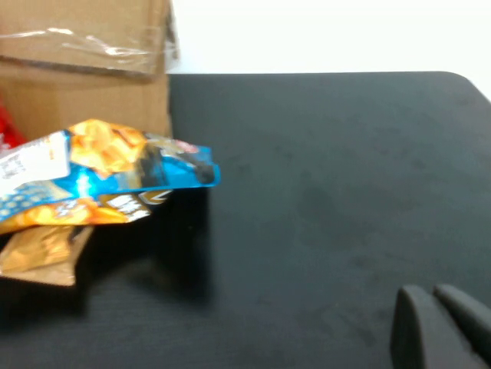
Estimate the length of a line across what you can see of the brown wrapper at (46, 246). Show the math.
Physical size ≈ 4.6 cm
Opposite edges: (46, 226), (46, 283)
Size in pixels = 283 - 226 = 57 px
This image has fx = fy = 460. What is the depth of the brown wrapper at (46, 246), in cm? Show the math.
Depth = focal length × physical size / size in pixels = 460 × 4.6 / 57 = 37.1 cm
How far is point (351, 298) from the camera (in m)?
0.375
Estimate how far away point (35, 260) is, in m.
0.350
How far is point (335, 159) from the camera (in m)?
0.507
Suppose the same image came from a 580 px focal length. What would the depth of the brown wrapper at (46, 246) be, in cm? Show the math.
Depth = focal length × physical size / size in pixels = 580 × 4.6 / 57 = 46.8 cm
